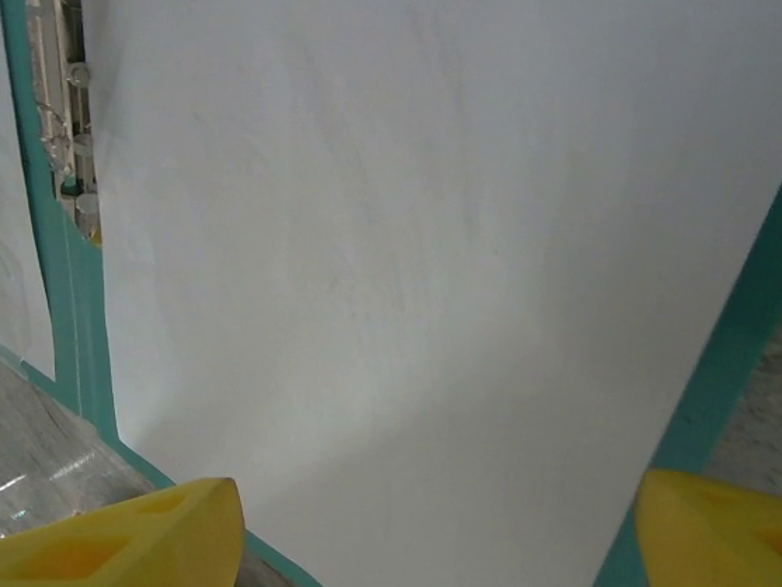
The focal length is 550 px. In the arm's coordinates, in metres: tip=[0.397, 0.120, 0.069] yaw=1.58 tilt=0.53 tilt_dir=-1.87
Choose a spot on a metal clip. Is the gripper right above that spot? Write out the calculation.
Metal clip: at (55, 82)
Going straight down, the gripper lands at: (542, 378)
Gap right in the picture: about -0.185 m
Gap up in the picture: about 0.081 m
Picture right, in the arm's axes = (cos(yaw), sin(yaw)) = (cos(1.58), sin(1.58)) = (-0.009, 1.000)
Picture up, in the arm's axes = (-sin(yaw), cos(yaw)) = (-1.000, -0.009)
Move = gap right * picture right + gap up * picture up = -0.185 * (-0.009, 1.000) + 0.081 * (-1.000, -0.009) = (-0.079, -0.186) m
Target = tip + move = (0.397, 0.120) + (-0.079, -0.186) = (0.318, -0.066) m
Length of the move = sqrt((-0.079)^2 + (-0.186)^2) = 0.202 m
Lined up (within 0.02 m)? 0.202 >= 0.02, so no
